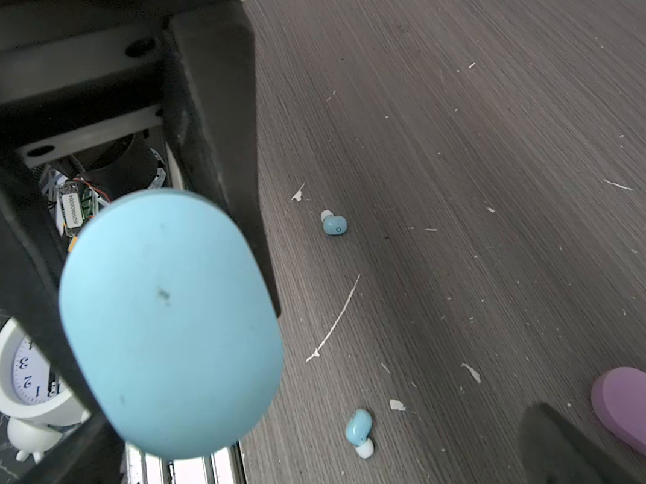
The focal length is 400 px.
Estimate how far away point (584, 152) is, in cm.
38.5
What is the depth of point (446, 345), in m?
0.309
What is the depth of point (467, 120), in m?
0.419
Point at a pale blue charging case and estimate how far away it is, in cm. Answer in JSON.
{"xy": [164, 301], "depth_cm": 9.1}
